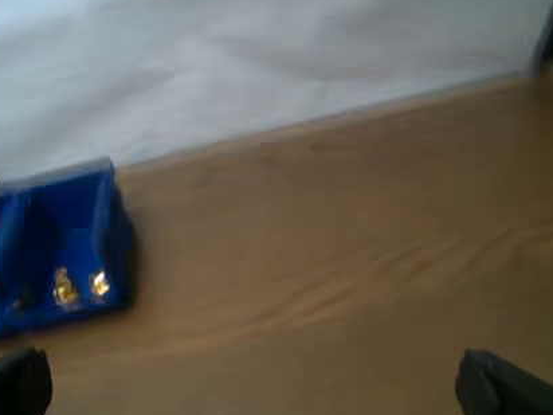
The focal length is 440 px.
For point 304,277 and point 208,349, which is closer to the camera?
point 208,349

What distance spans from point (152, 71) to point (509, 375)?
54.0 cm

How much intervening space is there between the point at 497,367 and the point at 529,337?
298 mm

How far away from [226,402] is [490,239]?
0.28 metres

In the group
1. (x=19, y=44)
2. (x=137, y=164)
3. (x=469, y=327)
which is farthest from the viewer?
(x=137, y=164)

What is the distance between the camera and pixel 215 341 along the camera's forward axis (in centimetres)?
36.8

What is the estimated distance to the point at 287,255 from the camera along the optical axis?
0.44 meters

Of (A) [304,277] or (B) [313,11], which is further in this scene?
(B) [313,11]

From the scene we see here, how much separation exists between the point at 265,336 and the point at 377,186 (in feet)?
0.76

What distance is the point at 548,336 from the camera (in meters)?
0.33

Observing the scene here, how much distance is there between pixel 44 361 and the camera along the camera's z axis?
0.307ft

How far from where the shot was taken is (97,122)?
0.56m

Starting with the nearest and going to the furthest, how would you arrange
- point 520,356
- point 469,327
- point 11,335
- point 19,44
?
1. point 520,356
2. point 469,327
3. point 11,335
4. point 19,44

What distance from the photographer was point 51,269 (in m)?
0.46

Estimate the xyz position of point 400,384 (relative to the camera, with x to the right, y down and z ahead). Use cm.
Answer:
(8.9, 12.8, 31.7)

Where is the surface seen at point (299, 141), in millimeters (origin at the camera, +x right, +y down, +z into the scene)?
(32, -91, 612)

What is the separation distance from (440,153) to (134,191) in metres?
0.39

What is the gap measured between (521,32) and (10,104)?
0.69 metres

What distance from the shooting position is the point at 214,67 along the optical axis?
557 mm

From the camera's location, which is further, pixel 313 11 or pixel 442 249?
pixel 313 11

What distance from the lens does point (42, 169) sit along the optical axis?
58.3 centimetres

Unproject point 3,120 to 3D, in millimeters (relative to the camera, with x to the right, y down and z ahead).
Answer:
(-342, -109, 536)

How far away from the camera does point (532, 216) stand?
1.434 ft
